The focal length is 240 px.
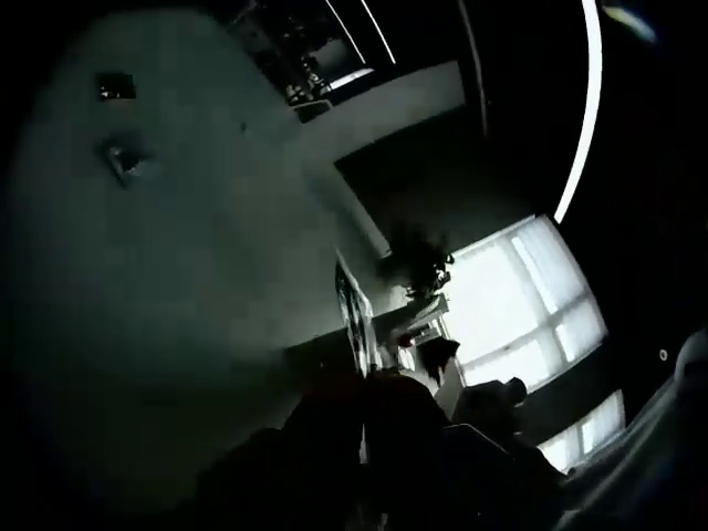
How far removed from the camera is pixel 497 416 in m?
0.171

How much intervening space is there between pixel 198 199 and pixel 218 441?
24.5cm

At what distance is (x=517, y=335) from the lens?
1.988 meters

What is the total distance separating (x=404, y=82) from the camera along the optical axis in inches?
83.25

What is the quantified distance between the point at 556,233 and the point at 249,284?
3.189 m

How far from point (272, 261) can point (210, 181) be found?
143 millimetres

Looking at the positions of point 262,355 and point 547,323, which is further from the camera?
point 547,323

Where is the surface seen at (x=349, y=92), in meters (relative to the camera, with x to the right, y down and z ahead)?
(-0.121, -2.100, 2.278)

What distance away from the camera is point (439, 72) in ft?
6.600

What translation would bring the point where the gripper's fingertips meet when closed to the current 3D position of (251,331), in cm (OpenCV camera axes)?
(-10.9, 1.8, 9.5)

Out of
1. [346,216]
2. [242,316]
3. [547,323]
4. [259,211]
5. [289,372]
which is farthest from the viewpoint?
[547,323]

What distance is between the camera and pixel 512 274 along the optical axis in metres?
2.233

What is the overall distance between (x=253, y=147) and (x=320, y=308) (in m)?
0.341

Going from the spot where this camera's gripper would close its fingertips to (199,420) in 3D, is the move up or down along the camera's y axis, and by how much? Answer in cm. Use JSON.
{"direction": "down", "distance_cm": 6.6}

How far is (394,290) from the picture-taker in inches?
45.52

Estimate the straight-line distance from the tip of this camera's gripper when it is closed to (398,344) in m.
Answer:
0.158

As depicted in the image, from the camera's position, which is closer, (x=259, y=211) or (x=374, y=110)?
(x=259, y=211)

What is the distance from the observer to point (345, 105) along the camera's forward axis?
7.449 ft

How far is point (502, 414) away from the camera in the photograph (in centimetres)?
17.0

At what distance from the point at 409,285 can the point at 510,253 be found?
1980 millimetres

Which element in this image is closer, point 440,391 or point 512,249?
point 440,391

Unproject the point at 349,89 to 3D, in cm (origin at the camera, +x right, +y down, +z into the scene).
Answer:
(-12.5, -220.0, 231.7)

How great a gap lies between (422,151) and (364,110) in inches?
39.01

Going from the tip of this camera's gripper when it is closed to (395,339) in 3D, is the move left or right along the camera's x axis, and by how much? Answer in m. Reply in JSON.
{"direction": "right", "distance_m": 0.043}

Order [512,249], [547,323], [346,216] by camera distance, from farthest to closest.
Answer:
[512,249] → [547,323] → [346,216]

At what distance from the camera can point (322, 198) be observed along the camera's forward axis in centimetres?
69.4

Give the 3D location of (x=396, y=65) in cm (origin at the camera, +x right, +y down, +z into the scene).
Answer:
(49.1, -261.3, 220.7)
